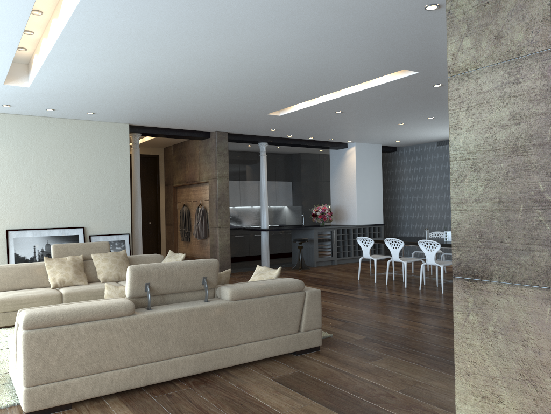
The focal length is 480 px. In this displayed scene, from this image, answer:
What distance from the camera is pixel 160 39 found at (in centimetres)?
452

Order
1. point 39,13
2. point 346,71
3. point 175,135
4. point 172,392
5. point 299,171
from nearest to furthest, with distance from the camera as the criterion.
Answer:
point 172,392 < point 39,13 < point 346,71 < point 175,135 < point 299,171

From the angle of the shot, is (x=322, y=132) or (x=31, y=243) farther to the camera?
(x=322, y=132)

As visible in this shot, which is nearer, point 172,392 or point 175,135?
point 172,392

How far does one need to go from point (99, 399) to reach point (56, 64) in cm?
359

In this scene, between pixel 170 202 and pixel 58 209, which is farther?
pixel 170 202

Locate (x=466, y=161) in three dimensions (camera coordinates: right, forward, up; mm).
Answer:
(933, 2328, 222)

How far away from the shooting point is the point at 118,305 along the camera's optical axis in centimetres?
352

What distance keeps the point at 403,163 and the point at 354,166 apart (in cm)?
183

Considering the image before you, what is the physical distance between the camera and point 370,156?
12.2m

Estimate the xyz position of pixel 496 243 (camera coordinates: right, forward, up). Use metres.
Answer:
(1.02, 2.21, -0.17)

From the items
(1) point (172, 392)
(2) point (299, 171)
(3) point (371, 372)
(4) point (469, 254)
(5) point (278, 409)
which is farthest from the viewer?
(2) point (299, 171)

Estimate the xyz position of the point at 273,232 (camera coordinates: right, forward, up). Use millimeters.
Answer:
(-52, 13216, -693)

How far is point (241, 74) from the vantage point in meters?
5.76

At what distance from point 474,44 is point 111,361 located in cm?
310

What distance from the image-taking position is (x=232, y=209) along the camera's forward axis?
44.0 feet

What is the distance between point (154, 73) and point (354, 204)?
736 centimetres

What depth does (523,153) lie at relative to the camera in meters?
2.09

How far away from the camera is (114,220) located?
8576 mm

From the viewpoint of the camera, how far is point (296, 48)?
15.9ft

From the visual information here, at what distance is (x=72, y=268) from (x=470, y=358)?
5.58m

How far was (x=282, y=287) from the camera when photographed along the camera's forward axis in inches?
170

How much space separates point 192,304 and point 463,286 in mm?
2314
